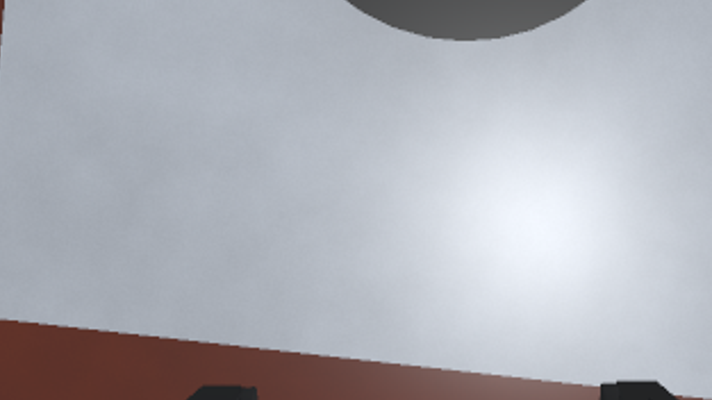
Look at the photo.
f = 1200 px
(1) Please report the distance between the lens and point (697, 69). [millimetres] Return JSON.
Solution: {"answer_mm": 372}
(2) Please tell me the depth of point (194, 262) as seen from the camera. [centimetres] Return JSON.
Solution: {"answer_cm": 37.1}
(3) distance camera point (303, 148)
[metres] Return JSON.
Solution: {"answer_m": 0.367}
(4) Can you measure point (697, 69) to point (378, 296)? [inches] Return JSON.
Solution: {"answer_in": 4.8}
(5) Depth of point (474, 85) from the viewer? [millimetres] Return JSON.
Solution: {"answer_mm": 367}
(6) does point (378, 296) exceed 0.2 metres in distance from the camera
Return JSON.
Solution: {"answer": true}
